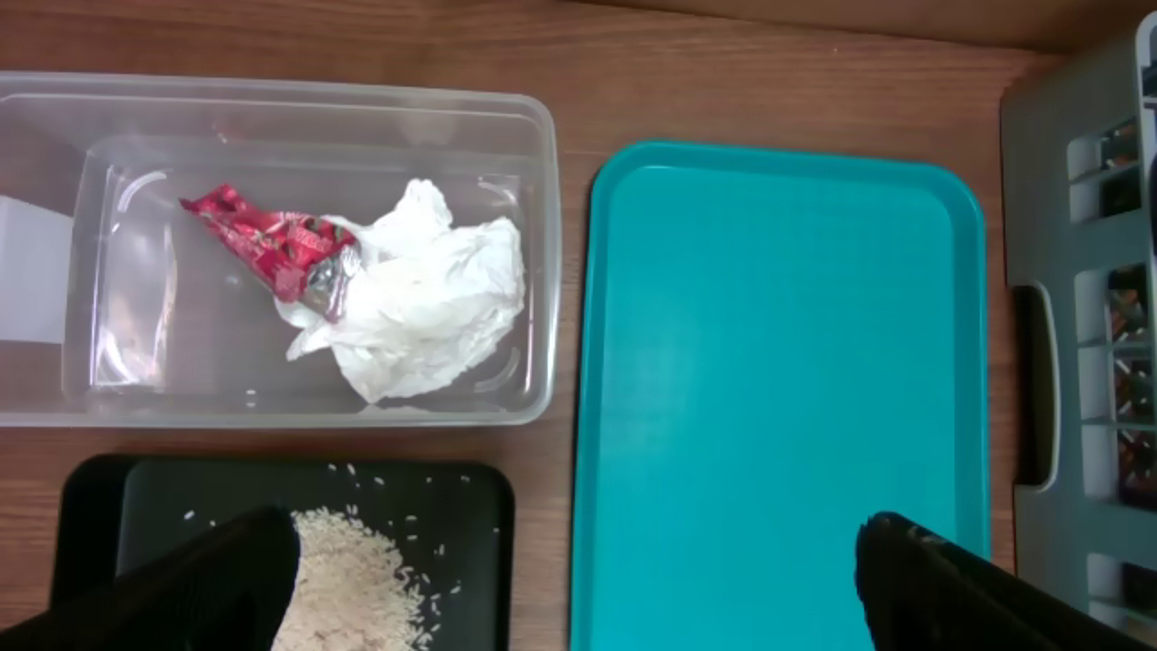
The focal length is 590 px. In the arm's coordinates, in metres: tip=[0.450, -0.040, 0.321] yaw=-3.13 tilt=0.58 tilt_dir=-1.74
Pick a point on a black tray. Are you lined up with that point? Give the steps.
Black tray: pixel (131, 498)
Going straight down, the gripper lands at: (524, 426)
Offset right in the image ≈ -0.260 m
Offset up in the image ≈ -0.048 m
Image right, in the arm's axes = (cos(yaw), sin(yaw)) = (cos(-3.13), sin(-3.13)) = (-1.000, -0.012)
Image up, in the arm's axes = (-sin(yaw), cos(yaw)) = (0.012, -1.000)
Move = offset right × image right + offset up × image up = -0.260 × (-1.000, -0.012) + (-0.048) × (0.012, -1.000) = (0.259, 0.051) m
Target = tip + move = (0.450, -0.040) + (0.259, 0.051) = (0.709, 0.011) m
Length of the move = √(0.259² + 0.051²) = 0.264 m
Lined up (within 0.02 m)? 0.264 ≥ 0.02, so no
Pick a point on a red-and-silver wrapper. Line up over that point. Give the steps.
Red-and-silver wrapper: pixel (299, 252)
Going straight down, the gripper lands at: (524, 426)
Offset right in the image ≈ -0.140 m
Offset up in the image ≈ 0.108 m
Image right, in the arm's axes = (cos(yaw), sin(yaw)) = (cos(-3.13), sin(-3.13)) = (-1.000, -0.012)
Image up, in the arm's axes = (-sin(yaw), cos(yaw)) = (0.012, -1.000)
Move = offset right × image right + offset up × image up = -0.140 × (-1.000, -0.012) + 0.108 × (0.012, -1.000) = (0.141, -0.106) m
Target = tip + move = (0.450, -0.040) + (0.141, -0.106) = (0.591, -0.146) m
Length of the move = √(0.141² + (-0.106)²) = 0.176 m
Already lined up (within 0.02 m)? 0.176 ≥ 0.02, so no
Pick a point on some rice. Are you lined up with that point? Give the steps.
Rice: pixel (355, 606)
Going straight down, the gripper lands at: (524, 426)
Offset right in the image ≈ -0.110 m
Offset up in the image ≈ -0.119 m
Image right, in the arm's axes = (cos(yaw), sin(yaw)) = (cos(-3.13), sin(-3.13)) = (-1.000, -0.012)
Image up, in the arm's axes = (-sin(yaw), cos(yaw)) = (0.012, -1.000)
Move = offset right × image right + offset up × image up = -0.110 × (-1.000, -0.012) + (-0.119) × (0.012, -1.000) = (0.109, 0.120) m
Target = tip + move = (0.450, -0.040) + (0.109, 0.120) = (0.559, 0.080) m
Length of the move = √(0.109² + 0.120²) = 0.162 m
Lined up (within 0.02 m)? 0.162 ≥ 0.02, so no
